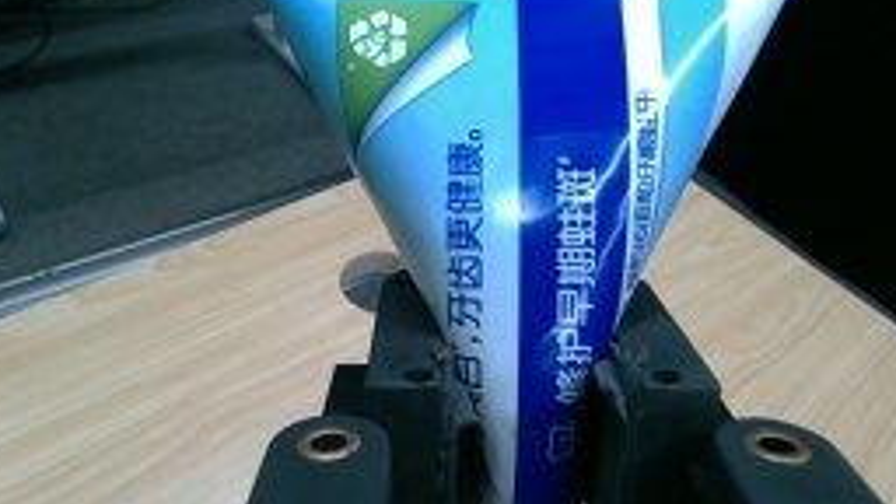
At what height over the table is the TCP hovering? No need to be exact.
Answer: 0.24 m.
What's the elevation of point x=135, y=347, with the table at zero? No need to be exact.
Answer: 0.00 m.
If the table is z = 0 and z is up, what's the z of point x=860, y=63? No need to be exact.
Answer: 0.06 m.
